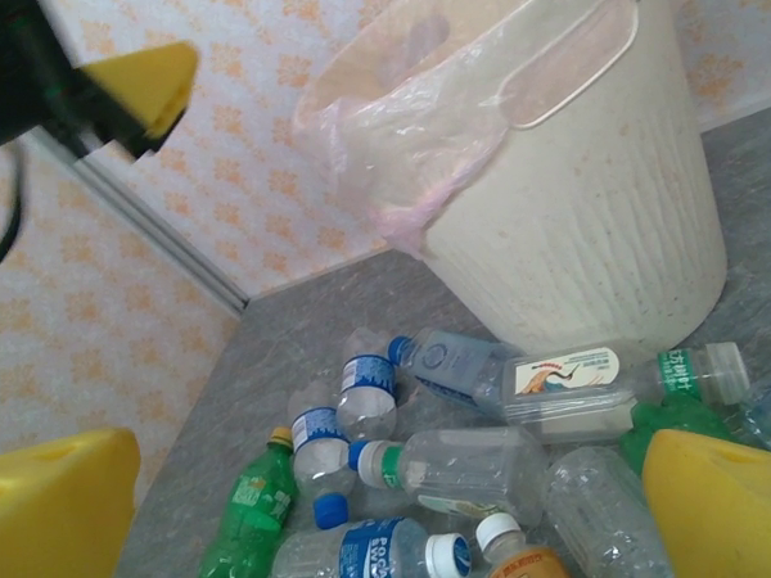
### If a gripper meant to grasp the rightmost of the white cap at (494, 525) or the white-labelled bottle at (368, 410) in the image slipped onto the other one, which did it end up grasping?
the white-labelled bottle

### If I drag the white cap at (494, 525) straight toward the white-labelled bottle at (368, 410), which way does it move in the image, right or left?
left

